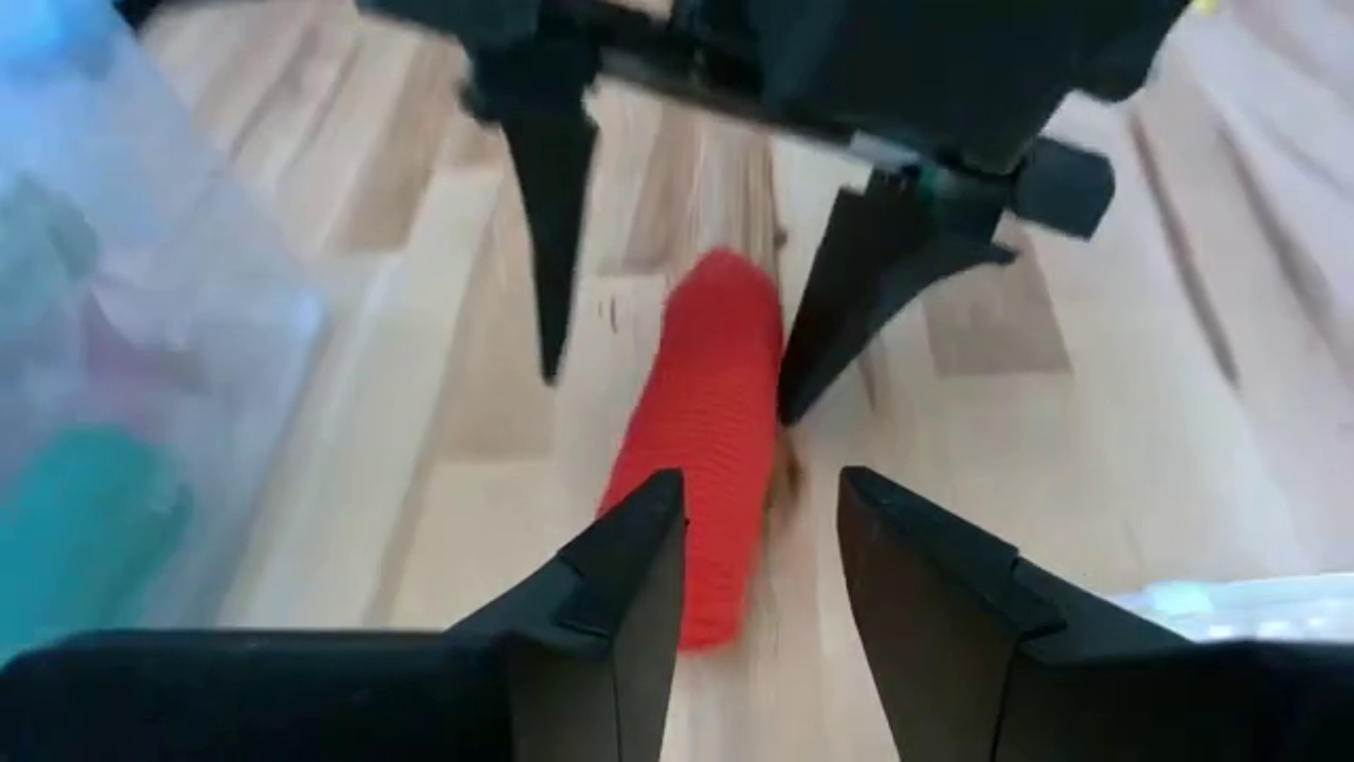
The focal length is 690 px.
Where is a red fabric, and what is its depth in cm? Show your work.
Location: (703, 424)
Edge pixels: (628, 436), (771, 461)
Apparent span = √((771 − 628)² + (461 − 436)²) = 145 px
True span ≈ 4.2 cm
Depth = focal length × true span ÷ apparent span = 690 × 4.2 ÷ 145 = 20.0 cm
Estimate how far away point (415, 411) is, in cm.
26.2
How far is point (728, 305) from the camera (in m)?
0.21
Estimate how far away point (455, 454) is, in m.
0.25
